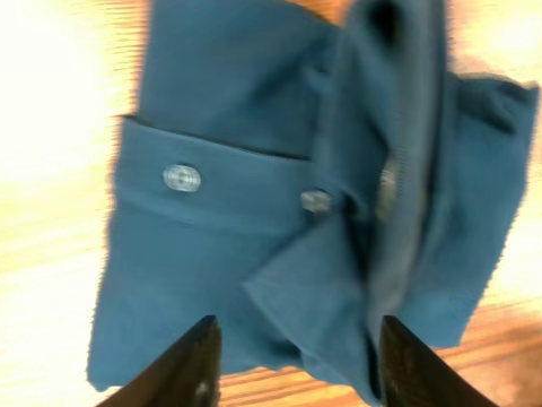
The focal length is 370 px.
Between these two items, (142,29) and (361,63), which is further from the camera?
(142,29)

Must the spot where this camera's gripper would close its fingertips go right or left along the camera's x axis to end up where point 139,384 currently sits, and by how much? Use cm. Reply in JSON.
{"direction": "left", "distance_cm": 2.9}

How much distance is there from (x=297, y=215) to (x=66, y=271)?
0.556 ft

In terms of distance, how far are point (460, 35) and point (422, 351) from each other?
0.21 meters

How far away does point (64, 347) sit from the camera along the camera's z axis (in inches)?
10.37

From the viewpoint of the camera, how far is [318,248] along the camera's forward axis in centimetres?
16.3

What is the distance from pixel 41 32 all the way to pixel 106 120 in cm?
5.2

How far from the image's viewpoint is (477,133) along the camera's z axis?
0.603 feet

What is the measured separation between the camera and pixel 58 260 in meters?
0.24

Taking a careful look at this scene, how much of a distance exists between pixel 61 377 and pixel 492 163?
1.039 feet

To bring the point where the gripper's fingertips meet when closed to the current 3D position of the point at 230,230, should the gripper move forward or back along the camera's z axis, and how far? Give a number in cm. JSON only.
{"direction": "forward", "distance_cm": 6.6}

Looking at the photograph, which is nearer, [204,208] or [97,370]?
[204,208]

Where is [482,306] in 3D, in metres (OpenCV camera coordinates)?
(0.175, 0.086, 0.288)

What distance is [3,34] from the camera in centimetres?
19.9

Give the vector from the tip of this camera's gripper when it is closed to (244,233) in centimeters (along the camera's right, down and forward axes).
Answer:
(-1.9, -2.1, 6.7)

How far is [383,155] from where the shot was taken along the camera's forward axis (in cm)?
16.2

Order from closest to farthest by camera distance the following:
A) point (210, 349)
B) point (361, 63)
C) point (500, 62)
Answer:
point (210, 349)
point (361, 63)
point (500, 62)

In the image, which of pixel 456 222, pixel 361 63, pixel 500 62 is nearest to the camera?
pixel 361 63

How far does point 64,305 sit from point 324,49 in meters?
0.23

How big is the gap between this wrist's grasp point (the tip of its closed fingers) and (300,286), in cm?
7.1

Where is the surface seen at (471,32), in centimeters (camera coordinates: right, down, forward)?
(12.4, -10.6, 21.5)

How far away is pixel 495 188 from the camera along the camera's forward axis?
0.20m

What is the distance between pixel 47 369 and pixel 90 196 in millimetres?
135

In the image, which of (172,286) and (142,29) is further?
(142,29)

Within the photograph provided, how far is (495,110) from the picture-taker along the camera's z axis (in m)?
0.18

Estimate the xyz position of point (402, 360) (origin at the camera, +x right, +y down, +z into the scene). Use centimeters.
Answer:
(2.7, 3.2, 7.2)

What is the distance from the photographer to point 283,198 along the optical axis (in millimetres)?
160
